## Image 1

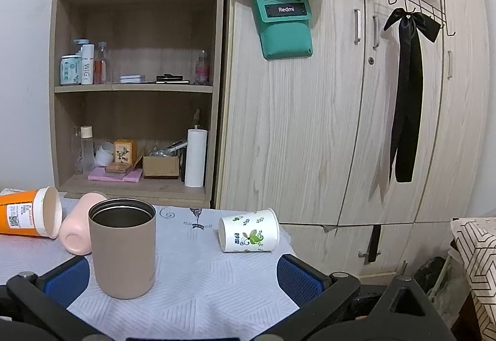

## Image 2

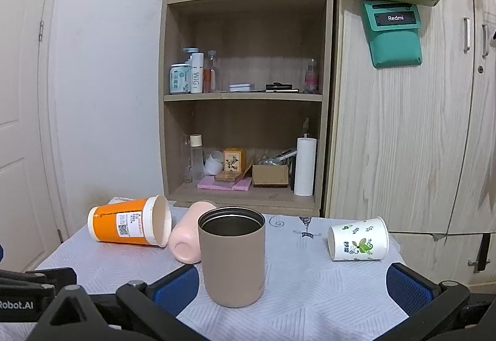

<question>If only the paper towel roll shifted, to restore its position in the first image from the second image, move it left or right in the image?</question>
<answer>left</answer>
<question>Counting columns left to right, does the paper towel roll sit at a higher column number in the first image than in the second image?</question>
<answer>no</answer>
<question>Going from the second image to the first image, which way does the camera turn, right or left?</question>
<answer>right</answer>
